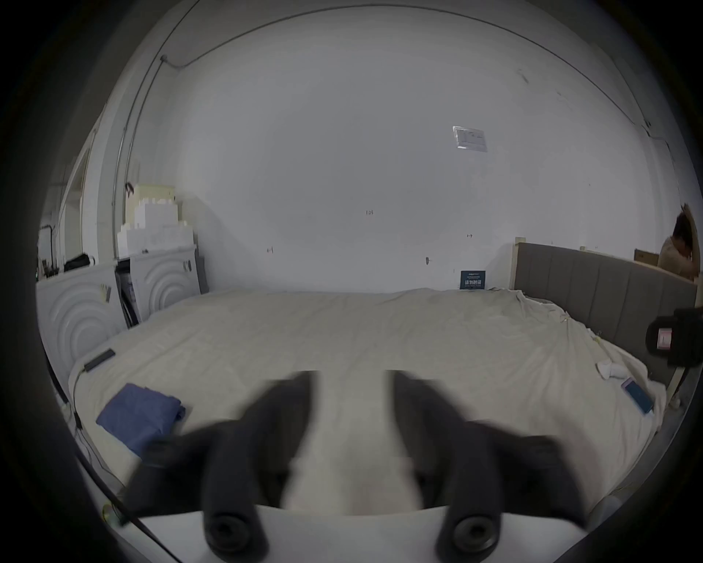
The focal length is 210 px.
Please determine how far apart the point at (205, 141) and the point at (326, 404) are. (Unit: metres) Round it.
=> 1.94 m
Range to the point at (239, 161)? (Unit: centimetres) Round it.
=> 116 cm
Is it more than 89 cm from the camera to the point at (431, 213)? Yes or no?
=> yes
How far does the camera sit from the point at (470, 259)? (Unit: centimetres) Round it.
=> 114 cm
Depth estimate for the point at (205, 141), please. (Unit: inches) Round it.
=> 45 in
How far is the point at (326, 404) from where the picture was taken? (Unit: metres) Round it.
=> 0.37 m
